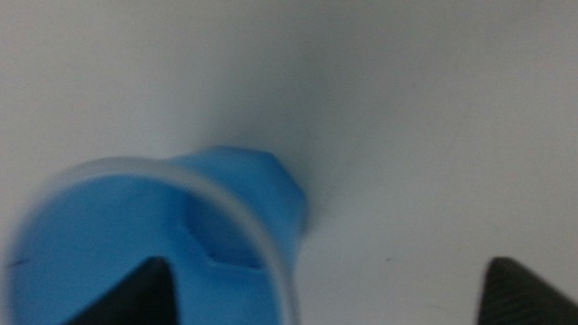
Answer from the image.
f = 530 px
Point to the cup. x=109, y=242
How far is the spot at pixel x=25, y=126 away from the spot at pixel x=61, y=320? Close to 8.6 cm.
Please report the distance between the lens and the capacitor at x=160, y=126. I can't find the capacitor in this picture.
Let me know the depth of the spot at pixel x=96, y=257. Looks like 15.2 cm.
